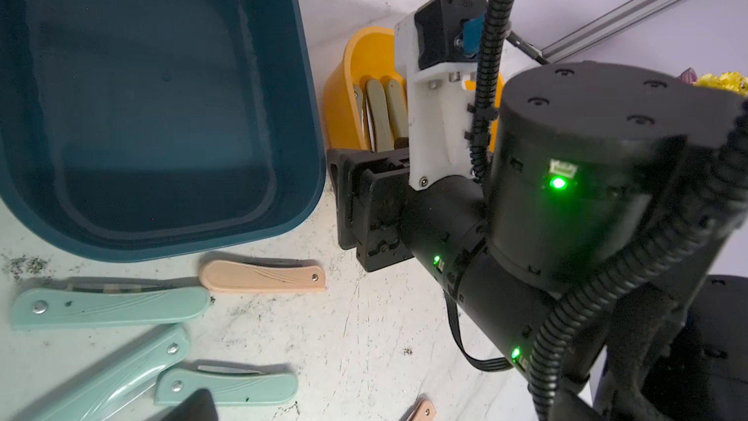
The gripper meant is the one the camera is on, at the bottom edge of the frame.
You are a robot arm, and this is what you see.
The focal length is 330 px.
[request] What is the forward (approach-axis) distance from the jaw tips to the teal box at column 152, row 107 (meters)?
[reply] 0.182 m
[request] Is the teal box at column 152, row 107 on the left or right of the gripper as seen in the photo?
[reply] left
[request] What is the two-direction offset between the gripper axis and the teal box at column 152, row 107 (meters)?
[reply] 0.167 m to the left, then 0.048 m up
